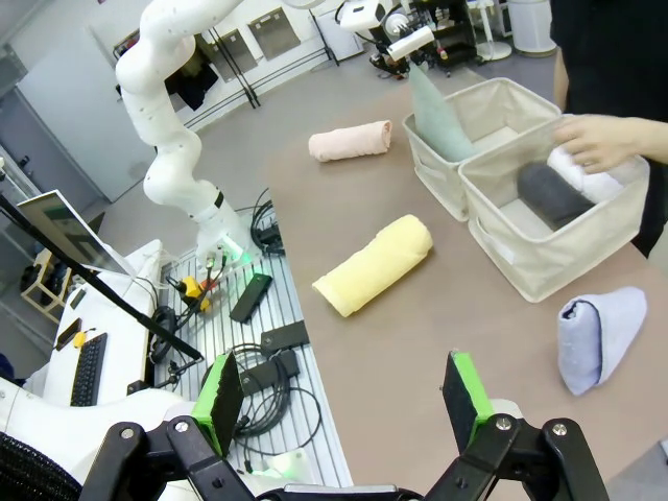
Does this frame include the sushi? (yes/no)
no

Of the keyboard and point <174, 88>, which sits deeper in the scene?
point <174, 88>

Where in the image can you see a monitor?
<62, 223>

